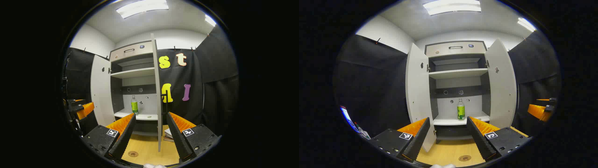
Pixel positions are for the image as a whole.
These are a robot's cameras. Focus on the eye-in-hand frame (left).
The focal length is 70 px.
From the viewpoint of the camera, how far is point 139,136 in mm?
614

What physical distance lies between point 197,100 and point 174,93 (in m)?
0.445

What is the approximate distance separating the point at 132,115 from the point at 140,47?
24.81 inches

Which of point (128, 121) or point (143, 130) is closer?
point (128, 121)

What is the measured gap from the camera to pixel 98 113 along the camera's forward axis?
431mm

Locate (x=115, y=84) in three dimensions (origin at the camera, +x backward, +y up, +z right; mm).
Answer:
(-724, 70, -376)

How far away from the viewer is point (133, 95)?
0.828 metres

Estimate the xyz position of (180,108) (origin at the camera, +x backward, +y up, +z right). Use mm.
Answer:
(-1024, -343, 500)

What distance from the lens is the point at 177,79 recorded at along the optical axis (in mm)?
1023

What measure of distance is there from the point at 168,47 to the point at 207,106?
4.375ft

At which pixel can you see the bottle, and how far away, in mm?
(134,105), 651 mm

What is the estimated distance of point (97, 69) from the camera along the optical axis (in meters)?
0.446

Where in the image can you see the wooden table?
[149, 149]

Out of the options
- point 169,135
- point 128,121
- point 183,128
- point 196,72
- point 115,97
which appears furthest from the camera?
point 196,72

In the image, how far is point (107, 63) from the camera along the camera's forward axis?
0.572m

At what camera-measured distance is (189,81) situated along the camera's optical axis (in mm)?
1000

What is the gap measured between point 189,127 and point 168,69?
1074 mm

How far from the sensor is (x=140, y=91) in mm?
813

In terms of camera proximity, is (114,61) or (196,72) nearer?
(114,61)
